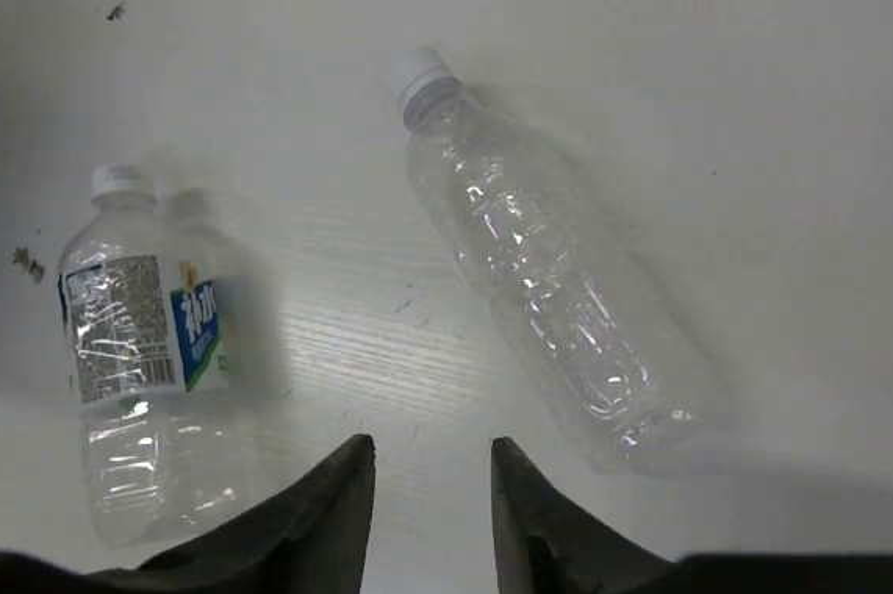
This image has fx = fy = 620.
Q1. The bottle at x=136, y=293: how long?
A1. 0.207 meters.

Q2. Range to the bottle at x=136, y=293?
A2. 0.296 meters.

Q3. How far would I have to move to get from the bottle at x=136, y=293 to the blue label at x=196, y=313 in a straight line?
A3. 0.029 meters.

